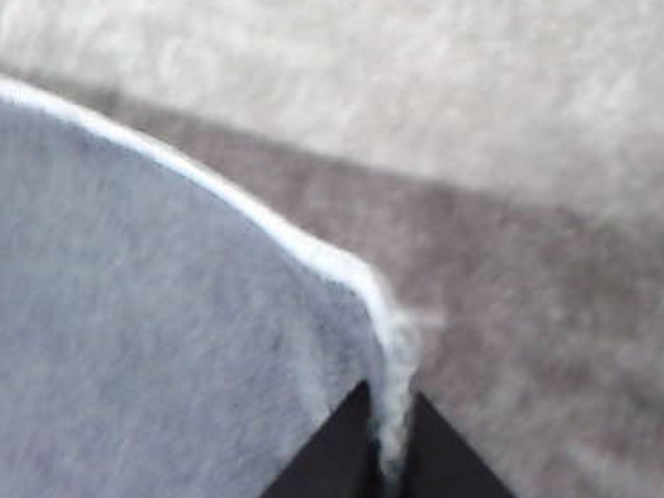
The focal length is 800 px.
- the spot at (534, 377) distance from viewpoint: 13 centimetres
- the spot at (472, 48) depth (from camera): 14 centimetres
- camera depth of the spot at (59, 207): 21 centimetres
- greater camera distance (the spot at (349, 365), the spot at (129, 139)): The spot at (129, 139)
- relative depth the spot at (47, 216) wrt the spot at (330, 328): 6 centimetres
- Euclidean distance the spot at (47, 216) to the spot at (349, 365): 10 centimetres
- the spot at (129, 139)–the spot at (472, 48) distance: 9 centimetres
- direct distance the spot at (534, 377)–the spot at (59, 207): 13 centimetres
